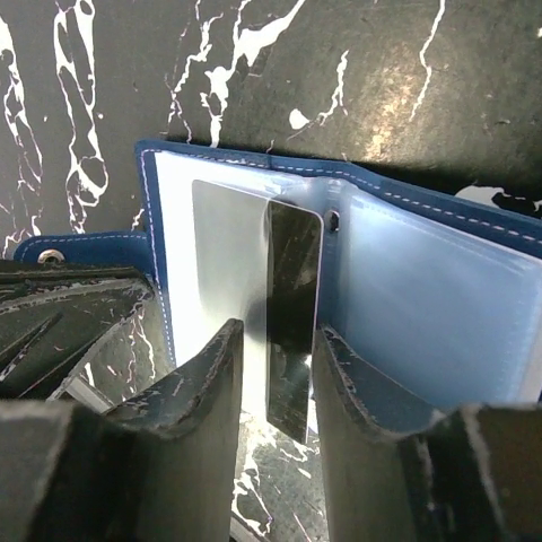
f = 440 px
Quick one: fingertip distance to the small metal rivet at 50,256?
9.7 centimeters.
